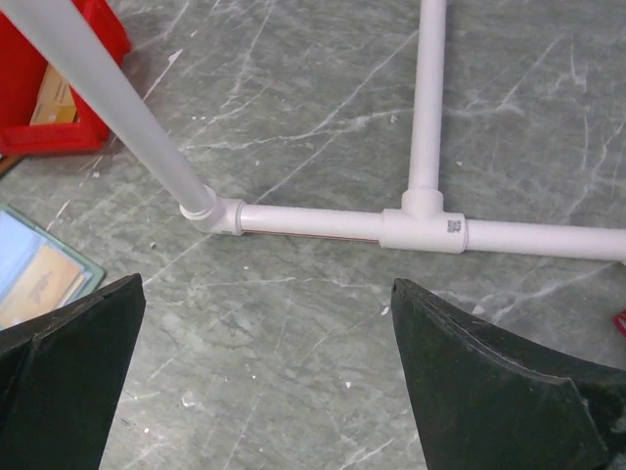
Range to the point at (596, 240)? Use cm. About 34.3cm.
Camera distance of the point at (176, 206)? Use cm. About 41.7cm.
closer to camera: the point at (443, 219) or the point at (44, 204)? The point at (443, 219).
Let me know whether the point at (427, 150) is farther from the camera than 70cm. Nope.
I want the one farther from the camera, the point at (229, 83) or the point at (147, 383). The point at (229, 83).
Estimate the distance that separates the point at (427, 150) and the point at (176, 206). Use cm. About 24.4cm.
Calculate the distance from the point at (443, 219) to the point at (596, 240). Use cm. About 11.5cm.
